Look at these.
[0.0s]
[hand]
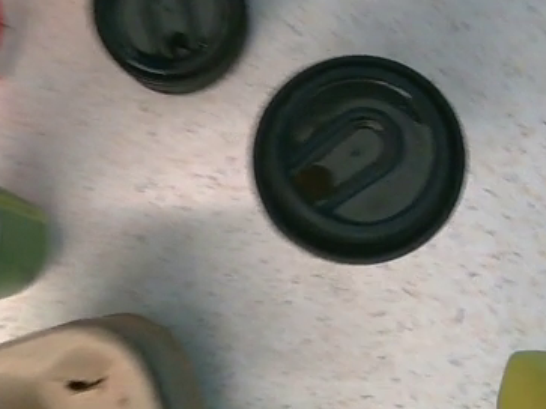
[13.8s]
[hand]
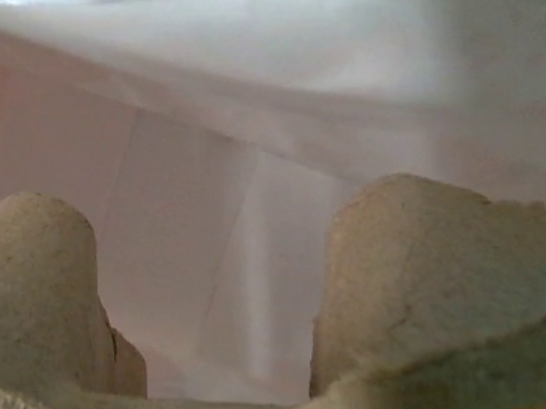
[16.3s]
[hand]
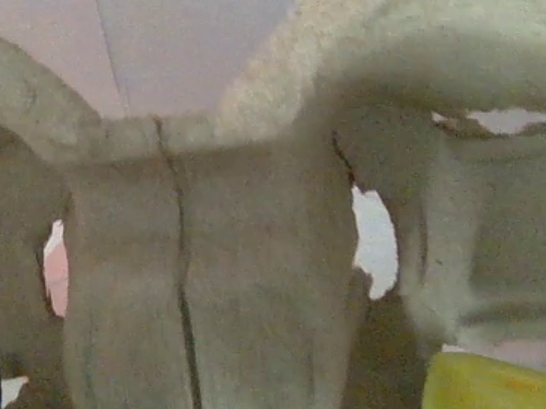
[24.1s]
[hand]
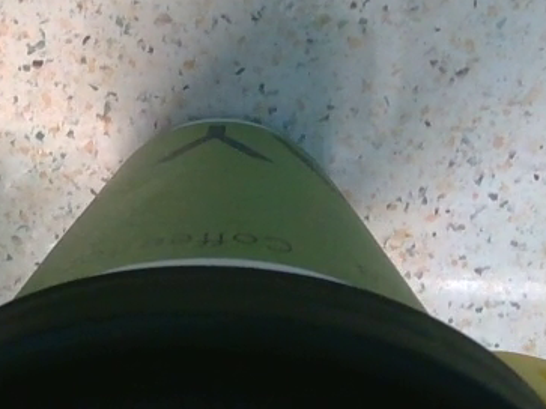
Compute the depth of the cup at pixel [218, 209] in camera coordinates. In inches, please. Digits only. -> 3.3
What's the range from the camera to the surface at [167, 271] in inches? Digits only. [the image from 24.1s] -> 2.3
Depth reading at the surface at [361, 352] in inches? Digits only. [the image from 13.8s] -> 2.3
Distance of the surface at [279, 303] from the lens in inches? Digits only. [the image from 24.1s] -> 2.1
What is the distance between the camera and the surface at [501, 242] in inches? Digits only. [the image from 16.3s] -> 3.7
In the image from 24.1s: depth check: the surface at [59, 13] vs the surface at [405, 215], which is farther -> surface at [405, 215]
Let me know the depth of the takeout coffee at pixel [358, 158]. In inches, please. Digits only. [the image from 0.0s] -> 9.6
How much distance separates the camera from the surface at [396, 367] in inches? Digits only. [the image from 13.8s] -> 2.1
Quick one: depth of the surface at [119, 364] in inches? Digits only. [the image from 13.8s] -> 3.6
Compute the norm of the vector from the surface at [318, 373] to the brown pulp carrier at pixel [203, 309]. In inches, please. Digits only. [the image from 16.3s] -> 0.7
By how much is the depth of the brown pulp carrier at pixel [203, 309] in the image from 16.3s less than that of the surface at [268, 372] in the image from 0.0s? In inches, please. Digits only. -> 11.1
